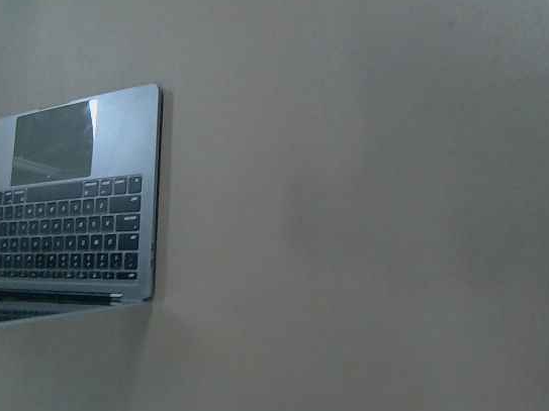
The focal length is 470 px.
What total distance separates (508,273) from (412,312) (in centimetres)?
6.8

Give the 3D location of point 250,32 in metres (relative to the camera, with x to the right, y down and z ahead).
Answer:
(-0.022, -0.157, 0.427)

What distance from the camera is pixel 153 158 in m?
0.450

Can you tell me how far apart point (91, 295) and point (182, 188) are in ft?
0.473

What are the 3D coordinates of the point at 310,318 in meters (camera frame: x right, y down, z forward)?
(0.028, 0.088, 0.360)

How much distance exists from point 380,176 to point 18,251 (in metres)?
0.416

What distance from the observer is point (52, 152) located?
1.716ft

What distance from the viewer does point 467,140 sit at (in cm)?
32.3

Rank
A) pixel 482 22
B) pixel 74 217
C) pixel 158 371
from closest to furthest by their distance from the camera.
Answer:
1. pixel 482 22
2. pixel 158 371
3. pixel 74 217

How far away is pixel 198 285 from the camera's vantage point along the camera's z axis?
0.415 meters

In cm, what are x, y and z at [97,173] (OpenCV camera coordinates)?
(-18.2, -3.3, 48.3)

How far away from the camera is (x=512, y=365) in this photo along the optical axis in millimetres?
291

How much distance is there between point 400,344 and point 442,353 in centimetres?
2.8

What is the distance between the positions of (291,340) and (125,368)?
0.179 metres

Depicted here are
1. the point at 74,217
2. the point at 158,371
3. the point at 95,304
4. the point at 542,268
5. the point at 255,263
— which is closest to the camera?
the point at 542,268

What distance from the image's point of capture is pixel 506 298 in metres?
0.298

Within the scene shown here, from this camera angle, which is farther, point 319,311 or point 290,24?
point 290,24

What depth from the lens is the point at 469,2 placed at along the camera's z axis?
1.101 feet

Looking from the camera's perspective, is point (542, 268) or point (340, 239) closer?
point (542, 268)

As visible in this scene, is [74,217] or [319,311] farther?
[74,217]

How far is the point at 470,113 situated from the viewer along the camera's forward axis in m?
0.325

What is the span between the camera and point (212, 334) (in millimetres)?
401

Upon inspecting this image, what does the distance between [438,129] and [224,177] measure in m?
0.184
